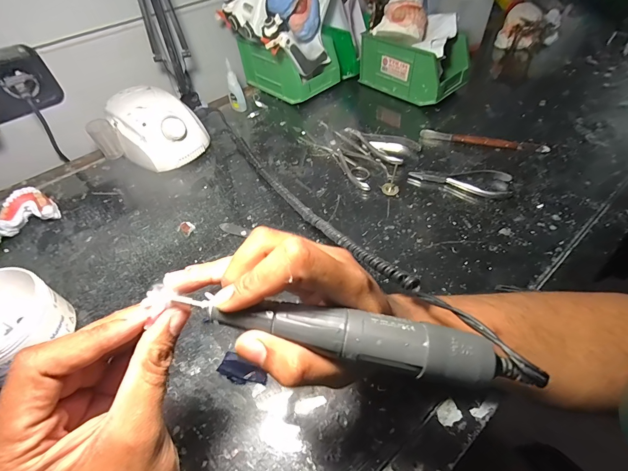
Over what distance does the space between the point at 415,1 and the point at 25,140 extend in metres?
0.635

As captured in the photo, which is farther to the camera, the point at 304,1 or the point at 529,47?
the point at 529,47

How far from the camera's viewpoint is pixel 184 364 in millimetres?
296

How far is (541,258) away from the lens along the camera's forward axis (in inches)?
13.67

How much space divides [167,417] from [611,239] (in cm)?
48.4

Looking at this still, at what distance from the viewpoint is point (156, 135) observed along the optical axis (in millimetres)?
450

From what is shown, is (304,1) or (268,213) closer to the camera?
(268,213)

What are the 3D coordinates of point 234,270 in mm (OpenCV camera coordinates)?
(-44, 19, 176)

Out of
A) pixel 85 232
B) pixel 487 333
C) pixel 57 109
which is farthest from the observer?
pixel 57 109

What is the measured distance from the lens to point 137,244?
15.57 inches

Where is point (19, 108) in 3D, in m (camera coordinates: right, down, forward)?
(-0.409, -0.177, 0.447)

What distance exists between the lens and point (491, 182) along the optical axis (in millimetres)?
425

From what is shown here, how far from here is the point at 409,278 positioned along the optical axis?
0.223m

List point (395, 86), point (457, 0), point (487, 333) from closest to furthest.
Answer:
1. point (487, 333)
2. point (395, 86)
3. point (457, 0)

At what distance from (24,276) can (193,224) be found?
169mm

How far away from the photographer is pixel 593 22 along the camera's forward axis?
86.4cm

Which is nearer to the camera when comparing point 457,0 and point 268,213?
point 268,213

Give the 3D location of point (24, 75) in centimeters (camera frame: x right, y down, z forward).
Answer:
(-39.7, -21.9, 44.1)

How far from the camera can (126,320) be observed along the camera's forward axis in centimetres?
16.6

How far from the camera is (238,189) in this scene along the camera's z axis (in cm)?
45.0

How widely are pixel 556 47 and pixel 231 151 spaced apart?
70.1cm

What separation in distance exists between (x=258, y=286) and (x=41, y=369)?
9.8 centimetres

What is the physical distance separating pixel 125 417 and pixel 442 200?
38.4 cm
